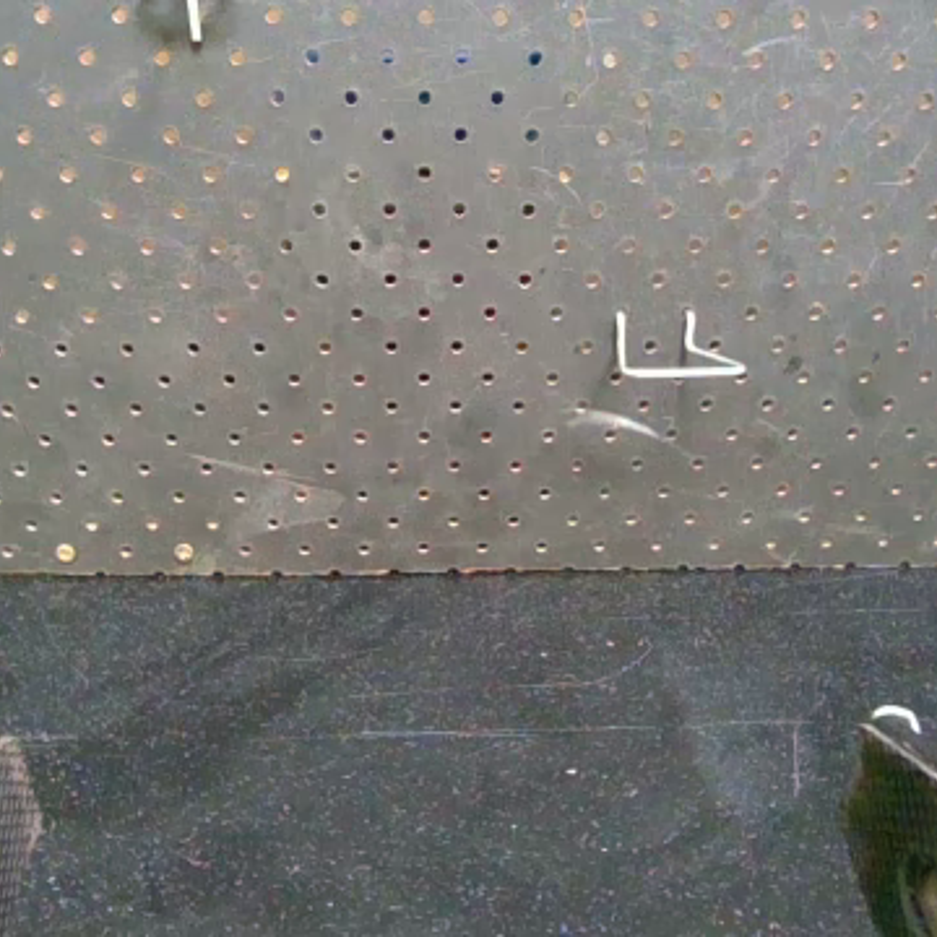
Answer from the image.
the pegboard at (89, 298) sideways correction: 5.6 inches to the left
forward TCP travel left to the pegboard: 9.5 inches
